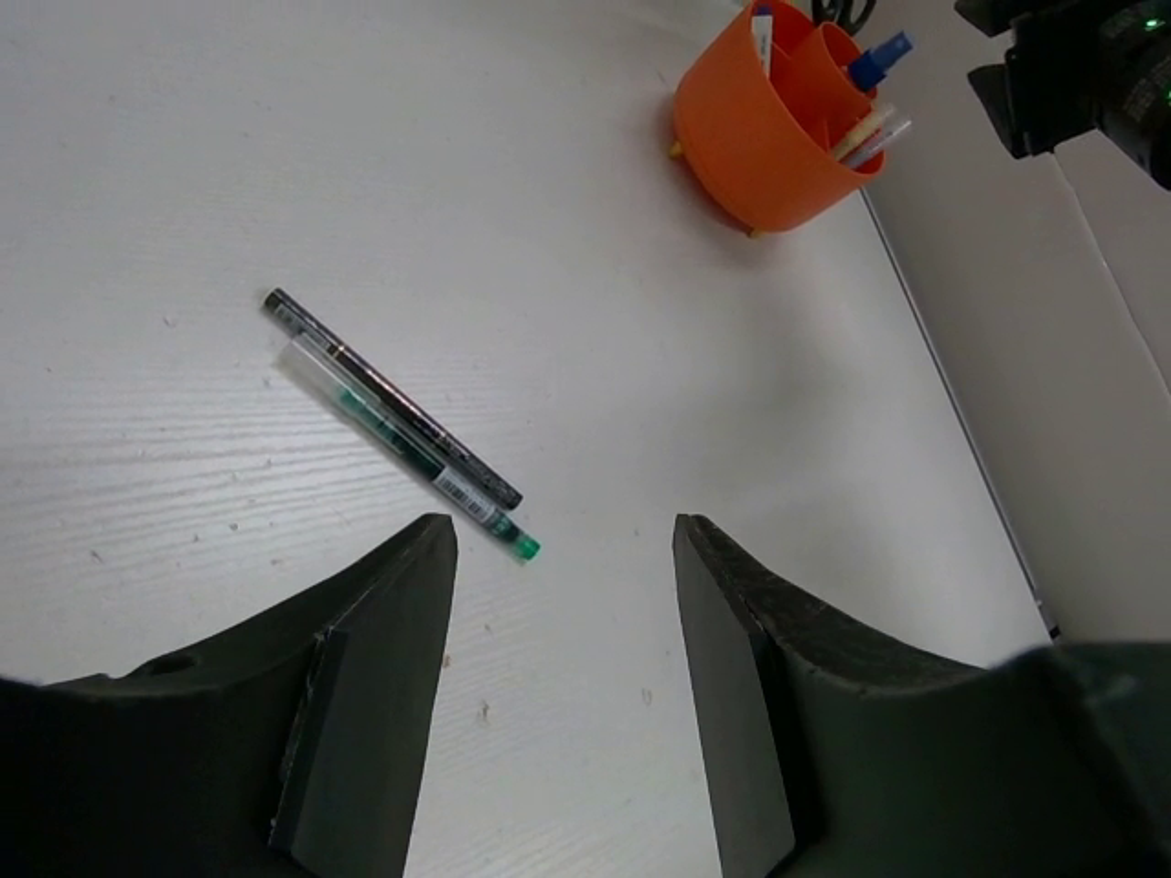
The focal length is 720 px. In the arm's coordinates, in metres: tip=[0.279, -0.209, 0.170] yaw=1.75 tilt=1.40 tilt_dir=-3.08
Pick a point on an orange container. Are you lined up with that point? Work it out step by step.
Orange container: at (762, 160)
Going straight down, the gripper lands at: (326, 653)
Gap right in the picture ≈ 0.214 m
Gap up in the picture ≈ 0.337 m
Picture right, in the arm's axes = (cos(yaw), sin(yaw)) = (cos(1.75), sin(1.75)) = (-0.178, 0.984)
Picture up, in the arm's axes = (-sin(yaw), cos(yaw)) = (-0.984, -0.178)
Move = gap right × picture right + gap up × picture up = 0.214 × (-0.178, 0.984) + 0.337 × (-0.984, -0.178) = (-0.370, 0.151) m
Goal = tip + move = (0.279, -0.209) + (-0.370, 0.151) = (-0.091, -0.058) m
Length of the move = √((-0.370)² + 0.151²) = 0.400 m
Lined up (within 0.02 m)? 0.400 ≥ 0.02, so no
